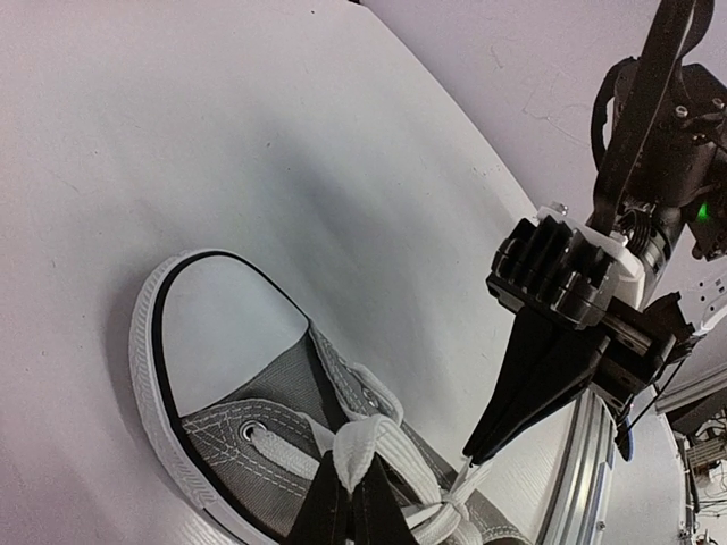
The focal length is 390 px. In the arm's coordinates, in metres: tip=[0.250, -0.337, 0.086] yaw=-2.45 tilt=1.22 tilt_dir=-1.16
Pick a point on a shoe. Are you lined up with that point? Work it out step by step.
Shoe: at (284, 439)
Spot straight below the gripper: (277, 476)
Error right in the picture ≈ 0.000 m
Error up in the picture ≈ 0.013 m
Picture right, in the arm's axes = (cos(yaw), sin(yaw)) = (cos(-2.45), sin(-2.45)) = (-0.770, -0.638)
Picture up, in the arm's axes = (-sin(yaw), cos(yaw)) = (0.638, -0.770)
Move = error right × picture right + error up × picture up = 0.000 × (-0.770, -0.638) + 0.013 × (0.638, -0.770) = (0.008, -0.010) m
Goal = tip + move = (0.250, -0.337) + (0.008, -0.010) = (0.258, -0.347) m
Distance to move = √(0.008² + (-0.010)²) = 0.013 m
Lined up (within 0.02 m)? 0.013 < 0.02, so yes
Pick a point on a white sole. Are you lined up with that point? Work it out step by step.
White sole: at (206, 499)
Spot straight below the gripper: (277, 476)
Error right in the picture ≈ -0.022 m
Error up in the picture ≈ -0.012 m
Picture right, in the arm's axes = (cos(yaw), sin(yaw)) = (cos(-2.45), sin(-2.45)) = (-0.770, -0.638)
Picture up, in the arm's axes = (-sin(yaw), cos(yaw)) = (0.638, -0.770)
Move = error right × picture right + error up × picture up = -0.022 × (-0.770, -0.638) + (-0.012) × (0.638, -0.770) = (0.009, 0.023) m
Goal = tip + move = (0.250, -0.337) + (0.009, 0.023) = (0.259, -0.314) m
Distance to move = √(0.009² + 0.023²) = 0.025 m
Lined up (within 0.02 m)? 0.025 ≥ 0.02, so no
